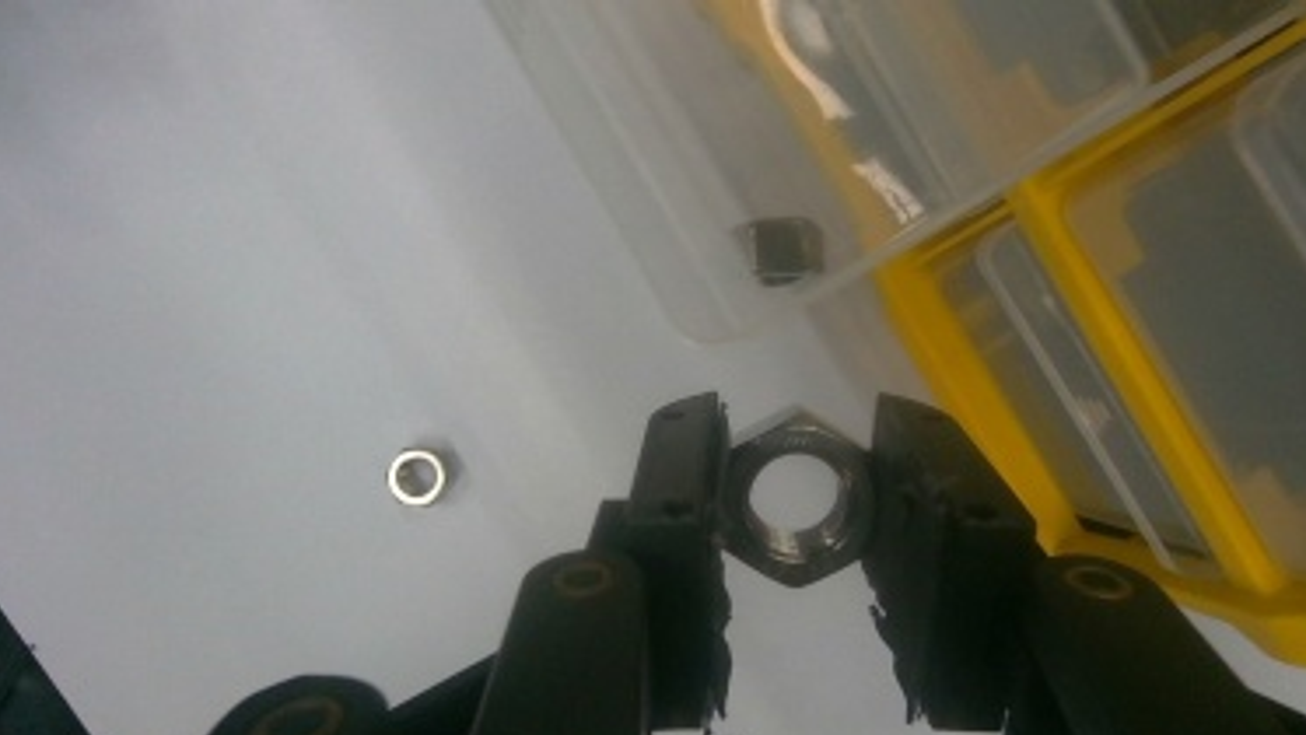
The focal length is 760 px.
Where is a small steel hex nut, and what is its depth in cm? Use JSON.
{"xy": [796, 554], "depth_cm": 11.0}
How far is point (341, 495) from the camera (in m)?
0.291
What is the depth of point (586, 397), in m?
0.300
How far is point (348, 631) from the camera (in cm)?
29.1
